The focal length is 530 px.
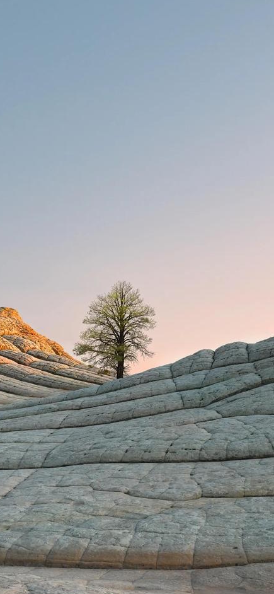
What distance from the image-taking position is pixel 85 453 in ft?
38.7

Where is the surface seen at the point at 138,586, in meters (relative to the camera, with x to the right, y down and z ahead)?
(0.02, 3.45, 6.10)

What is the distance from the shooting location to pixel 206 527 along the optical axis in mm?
7567

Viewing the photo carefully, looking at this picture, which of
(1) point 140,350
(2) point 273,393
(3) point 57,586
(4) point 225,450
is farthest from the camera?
(1) point 140,350

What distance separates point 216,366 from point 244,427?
5430mm

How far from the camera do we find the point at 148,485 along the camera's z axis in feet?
31.2

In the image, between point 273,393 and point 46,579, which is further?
point 273,393

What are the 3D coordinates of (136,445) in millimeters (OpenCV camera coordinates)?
(-13, 3326, 11657)

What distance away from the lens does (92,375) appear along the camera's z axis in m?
30.6

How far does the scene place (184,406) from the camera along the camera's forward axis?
14.5 metres

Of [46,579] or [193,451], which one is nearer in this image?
[46,579]

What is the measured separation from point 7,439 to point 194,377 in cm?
599

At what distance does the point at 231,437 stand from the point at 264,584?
5.07 metres

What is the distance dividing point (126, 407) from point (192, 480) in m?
5.73

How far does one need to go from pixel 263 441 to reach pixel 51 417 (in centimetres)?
728

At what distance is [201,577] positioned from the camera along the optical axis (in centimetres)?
646

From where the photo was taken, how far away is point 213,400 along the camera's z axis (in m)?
14.4

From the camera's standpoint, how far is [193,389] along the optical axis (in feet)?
51.6

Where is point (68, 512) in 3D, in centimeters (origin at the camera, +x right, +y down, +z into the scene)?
(-114, 361, 862)

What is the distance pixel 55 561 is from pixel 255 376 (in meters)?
9.19

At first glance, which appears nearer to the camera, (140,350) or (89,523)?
(89,523)

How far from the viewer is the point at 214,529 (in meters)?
7.49

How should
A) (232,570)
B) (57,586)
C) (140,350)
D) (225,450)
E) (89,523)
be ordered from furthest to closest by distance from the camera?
1. (140,350)
2. (225,450)
3. (89,523)
4. (232,570)
5. (57,586)
